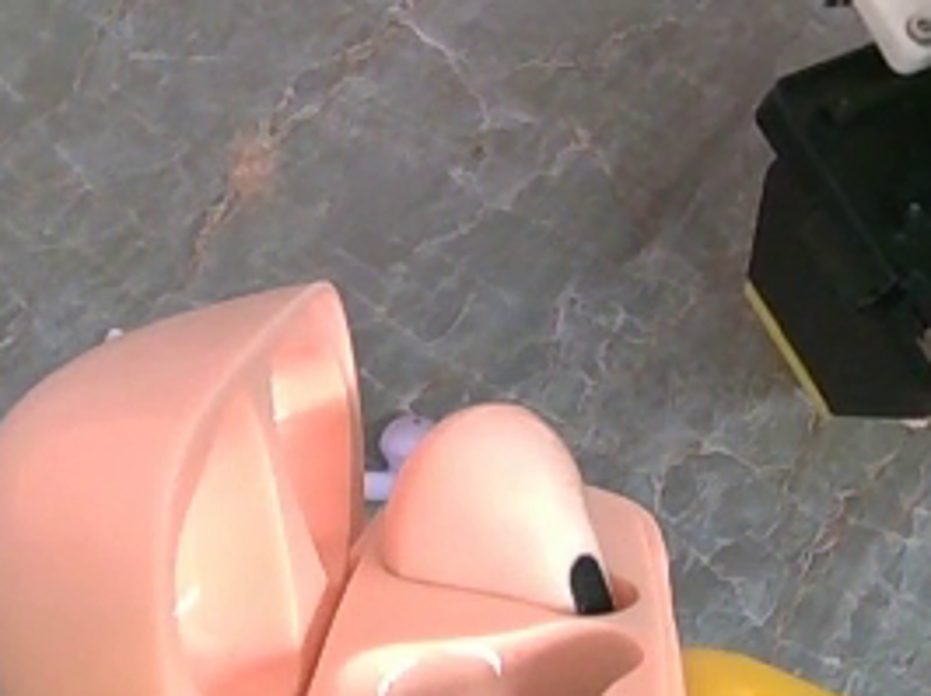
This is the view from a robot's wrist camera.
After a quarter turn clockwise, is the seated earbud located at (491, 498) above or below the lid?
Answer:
below
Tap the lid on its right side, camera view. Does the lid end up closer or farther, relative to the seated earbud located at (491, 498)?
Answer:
farther
